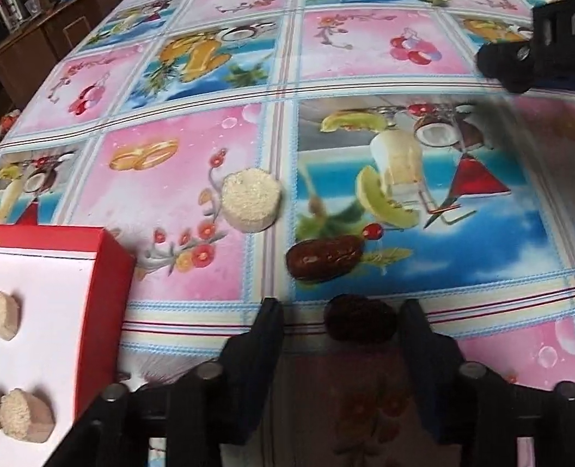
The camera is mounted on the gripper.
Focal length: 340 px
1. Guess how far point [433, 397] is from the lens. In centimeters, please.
6.9 cm
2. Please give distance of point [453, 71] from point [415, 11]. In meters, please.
0.120 m
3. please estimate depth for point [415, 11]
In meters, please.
0.260 m
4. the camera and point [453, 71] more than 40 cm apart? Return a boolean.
false
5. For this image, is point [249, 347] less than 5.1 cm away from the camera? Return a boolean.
false
